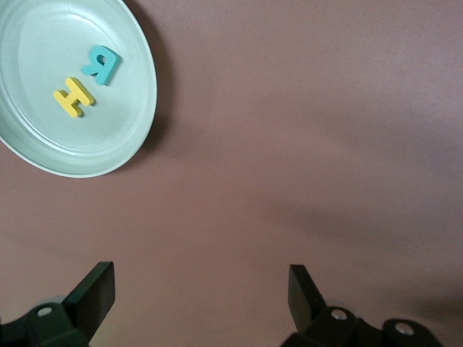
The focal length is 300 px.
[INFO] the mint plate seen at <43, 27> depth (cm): 28.4
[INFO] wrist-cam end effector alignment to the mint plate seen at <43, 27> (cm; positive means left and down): (16.1, -18.7)
